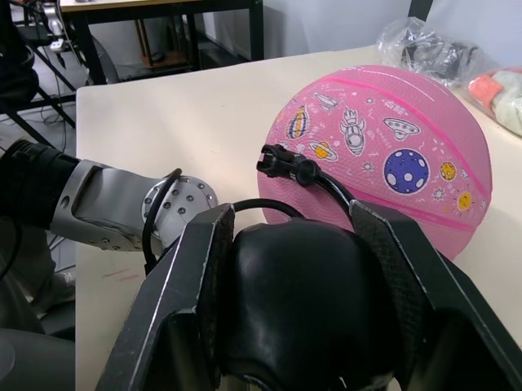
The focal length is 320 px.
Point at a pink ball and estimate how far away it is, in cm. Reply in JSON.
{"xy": [381, 128], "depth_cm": 19.9}
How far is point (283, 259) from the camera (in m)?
0.074
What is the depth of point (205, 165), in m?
0.426
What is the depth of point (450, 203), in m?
0.199
